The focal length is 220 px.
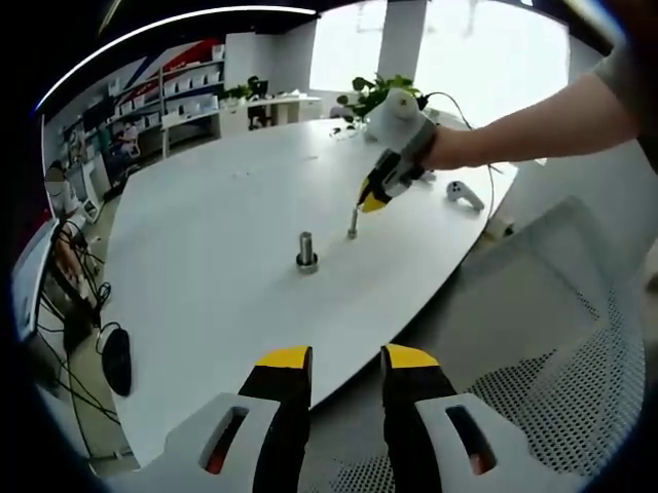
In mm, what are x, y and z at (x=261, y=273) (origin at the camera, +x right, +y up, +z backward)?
(-131, -38, -335)

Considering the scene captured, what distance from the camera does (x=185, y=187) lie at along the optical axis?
1.743 feet

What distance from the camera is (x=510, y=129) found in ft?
0.58

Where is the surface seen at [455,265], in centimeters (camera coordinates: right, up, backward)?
(22.3, -3.0, -38.8)

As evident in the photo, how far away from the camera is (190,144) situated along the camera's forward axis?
9.913 ft

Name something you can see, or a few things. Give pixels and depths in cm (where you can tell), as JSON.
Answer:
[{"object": "white mesh chair", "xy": [555, 380]}, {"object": "smaller threaded stud", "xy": [353, 227], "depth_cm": 41.2}, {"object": "potted plant", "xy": [367, 95], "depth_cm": 83.4}, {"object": "small white controller", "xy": [460, 192], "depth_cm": 57.8}, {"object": "dark computer mouse", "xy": [115, 362]}]

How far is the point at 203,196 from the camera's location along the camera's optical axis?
1.621 ft

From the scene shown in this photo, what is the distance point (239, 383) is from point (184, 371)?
0.278 ft

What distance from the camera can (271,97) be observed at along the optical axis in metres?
2.80

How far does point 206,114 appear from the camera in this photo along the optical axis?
209.6 cm

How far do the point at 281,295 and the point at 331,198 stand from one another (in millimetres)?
287

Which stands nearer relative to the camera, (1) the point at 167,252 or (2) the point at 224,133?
(1) the point at 167,252

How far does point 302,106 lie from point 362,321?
3.40 m

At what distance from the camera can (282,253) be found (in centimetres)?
37.2

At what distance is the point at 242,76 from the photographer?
11.623 ft

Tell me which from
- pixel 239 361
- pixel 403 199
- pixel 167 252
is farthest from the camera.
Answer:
pixel 403 199

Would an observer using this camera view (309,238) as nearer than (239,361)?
No

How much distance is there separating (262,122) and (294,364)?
4.45m
